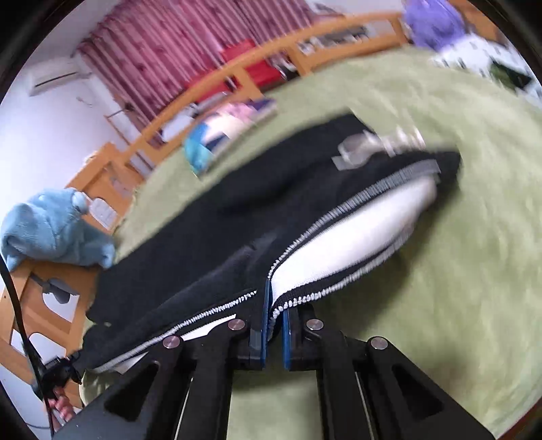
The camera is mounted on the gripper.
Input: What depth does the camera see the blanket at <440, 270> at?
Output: 148 mm
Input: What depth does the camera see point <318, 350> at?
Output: 71 mm
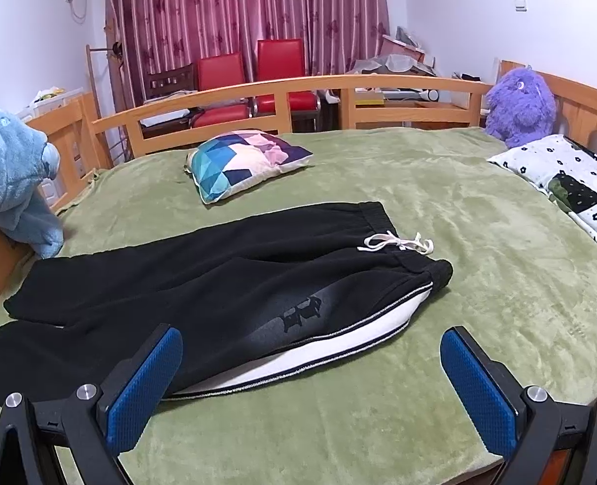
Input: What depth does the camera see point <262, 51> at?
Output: 1963 mm
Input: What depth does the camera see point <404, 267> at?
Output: 503 mm
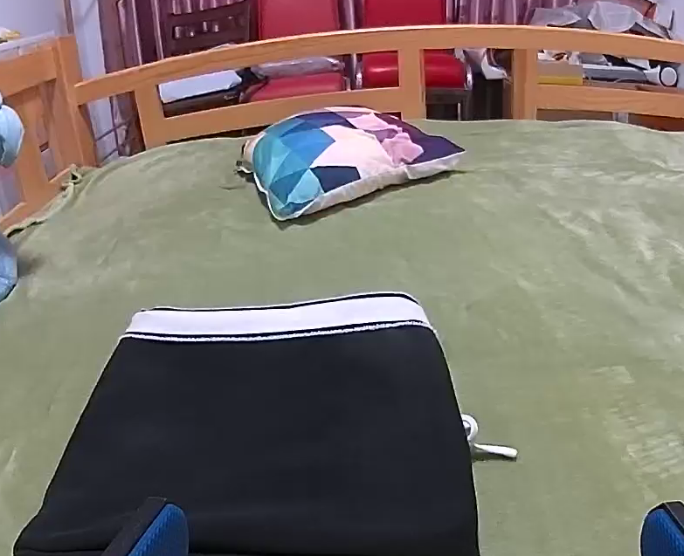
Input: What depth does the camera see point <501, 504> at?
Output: 359 mm
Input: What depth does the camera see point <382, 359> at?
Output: 439 mm
